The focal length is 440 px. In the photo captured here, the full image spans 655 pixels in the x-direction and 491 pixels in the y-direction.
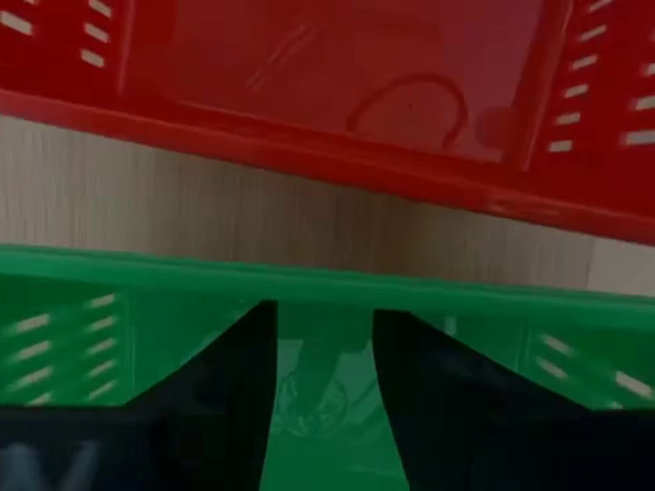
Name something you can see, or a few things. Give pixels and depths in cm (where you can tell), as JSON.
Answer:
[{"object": "red basket", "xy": [261, 82], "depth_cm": 16.8}, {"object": "green basket", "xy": [98, 328]}]

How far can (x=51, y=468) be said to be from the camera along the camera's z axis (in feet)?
0.107

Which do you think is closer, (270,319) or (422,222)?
(270,319)

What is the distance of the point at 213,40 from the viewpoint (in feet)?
0.543

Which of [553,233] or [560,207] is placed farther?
[553,233]

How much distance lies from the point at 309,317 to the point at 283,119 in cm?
7.6

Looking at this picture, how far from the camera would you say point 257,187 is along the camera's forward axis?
182 millimetres

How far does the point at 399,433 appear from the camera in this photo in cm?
9.1

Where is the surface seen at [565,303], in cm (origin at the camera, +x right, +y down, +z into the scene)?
(4.3, 1.0, 8.2)

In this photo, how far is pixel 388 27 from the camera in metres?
0.167

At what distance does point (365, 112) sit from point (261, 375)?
12.3 cm

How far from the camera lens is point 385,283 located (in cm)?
8.3

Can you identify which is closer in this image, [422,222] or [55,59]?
[55,59]

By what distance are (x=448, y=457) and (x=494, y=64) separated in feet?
0.481

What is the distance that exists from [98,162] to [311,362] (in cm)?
12.2

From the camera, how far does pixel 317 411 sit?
0.170 m

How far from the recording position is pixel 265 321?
9.2 centimetres

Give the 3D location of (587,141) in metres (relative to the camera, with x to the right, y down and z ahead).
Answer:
(0.076, -0.031, 0.135)
